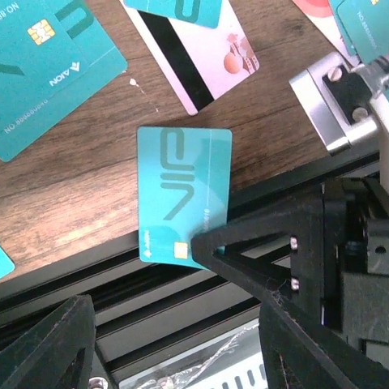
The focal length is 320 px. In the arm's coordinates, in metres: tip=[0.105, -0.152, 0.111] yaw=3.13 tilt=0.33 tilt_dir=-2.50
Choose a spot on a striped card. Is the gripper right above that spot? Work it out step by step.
Striped card: pixel (193, 57)
Where the gripper would land: (131, 214)
Gap right in the image ≈ 0.039 m
Gap up in the image ≈ 0.091 m
Image right, in the arm's axes = (cos(yaw), sin(yaw)) = (cos(3.13), sin(3.13)) = (-1.000, 0.012)
Image up, in the arm's axes = (-sin(yaw), cos(yaw)) = (-0.012, -1.000)
Move = gap right · image right + gap up · image up = 0.039 · (-1.000, 0.012) + 0.091 · (-0.012, -1.000) = (-0.040, -0.091) m
Target = tip + move = (0.105, -0.152) + (-0.040, -0.091) = (0.065, -0.243) m
Length of the move = √((-0.040)² + (-0.091)²) = 0.099 m
Lined up (within 0.02 m)? 0.099 ≥ 0.02, so no
